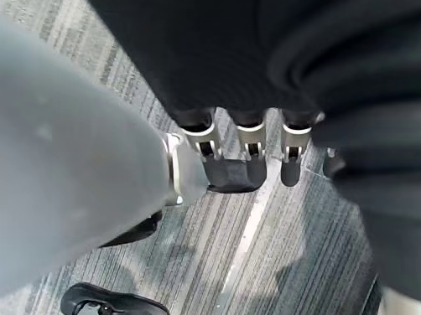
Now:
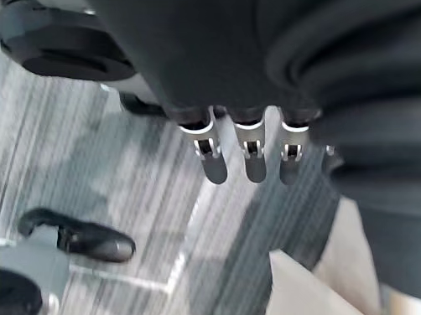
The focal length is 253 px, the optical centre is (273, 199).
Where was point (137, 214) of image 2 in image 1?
[173, 284]
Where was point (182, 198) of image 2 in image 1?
[215, 267]
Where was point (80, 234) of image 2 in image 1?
[119, 308]
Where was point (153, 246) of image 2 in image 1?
out of view
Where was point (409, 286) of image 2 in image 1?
on the gripper
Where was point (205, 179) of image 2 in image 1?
[237, 248]
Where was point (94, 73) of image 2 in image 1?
moved
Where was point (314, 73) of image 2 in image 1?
on the gripper
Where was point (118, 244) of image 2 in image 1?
out of view
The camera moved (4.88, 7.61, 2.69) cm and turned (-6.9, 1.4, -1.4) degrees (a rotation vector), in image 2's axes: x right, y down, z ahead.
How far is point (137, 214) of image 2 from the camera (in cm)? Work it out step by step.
Same point in image 1: (173, 284)
Lens distortion: small
Without the rotation = (173, 284) rotated by (6.9, -1.4, 1.4) degrees = (167, 249)
Shift in y = 249 - 214 = 35 px
Pixels from centre = 249 - 199 = 50 px
Depth = (focal length * move down - pixels from centre * move ahead) / shift = (253 * 7.61 - 50 * 2.69) / 35 = (1925.33 - 134.5) / 35 = 1790.83 / 35 = 51.2 cm
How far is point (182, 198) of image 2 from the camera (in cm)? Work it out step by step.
Same point in image 1: (215, 267)
Lens distortion: small
Without the rotation = (215, 267) rotated by (6.9, -1.4, 1.4) degrees = (209, 234)
Shift in y = 234 - 198 = 36 px
Pixels from centre = 234 - 199 = 35 px
Depth = (focal length * move down - pixels from centre * move ahead) / shift = (253 * 7.61 - 35 * 2.69) / 36 = (1925.33 - 94.15) / 36 = 1831.18 / 36 = 50.9 cm
